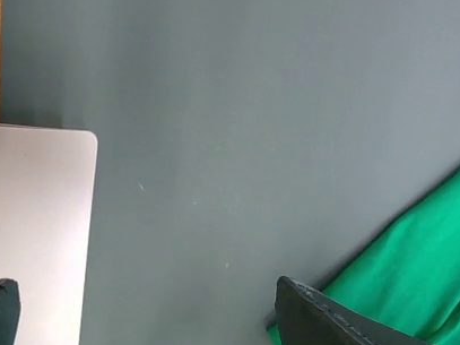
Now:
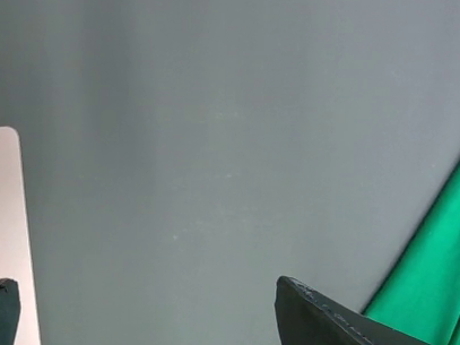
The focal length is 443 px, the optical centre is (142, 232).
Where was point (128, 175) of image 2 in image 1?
[189, 196]
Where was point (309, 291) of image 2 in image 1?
on the gripper
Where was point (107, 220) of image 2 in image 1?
[160, 238]
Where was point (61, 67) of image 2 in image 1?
[145, 75]
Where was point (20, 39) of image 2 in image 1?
[110, 39]
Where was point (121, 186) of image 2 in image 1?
[180, 206]
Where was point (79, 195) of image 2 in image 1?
[137, 209]
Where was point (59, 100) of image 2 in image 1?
[136, 108]
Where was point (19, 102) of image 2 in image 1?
[96, 105]
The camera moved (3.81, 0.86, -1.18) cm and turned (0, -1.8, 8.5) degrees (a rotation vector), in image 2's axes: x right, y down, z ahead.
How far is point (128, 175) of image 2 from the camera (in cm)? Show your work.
Same point in image 1: (189, 196)
Lens distortion: small
With the camera's turn undone = (189, 196) rotated by (0, 1.8, -8.5) degrees = (197, 188)
Shift in x = 197 − 128 = 69 px
Pixels from centre = 197 − 142 = 55 px
Depth = (focal length × move right − pixels from centre × move ahead) / shift = (443 × 3.81 − 55 × (-1.18)) / 69 = (1687.83 − (-64.9)) / 69 = 1752.73 / 69 = 25.4 cm
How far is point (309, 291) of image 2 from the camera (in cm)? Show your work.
Same point in image 1: it moves with the camera, so can't triangulate
Estimated depth ≈ 12.6 cm
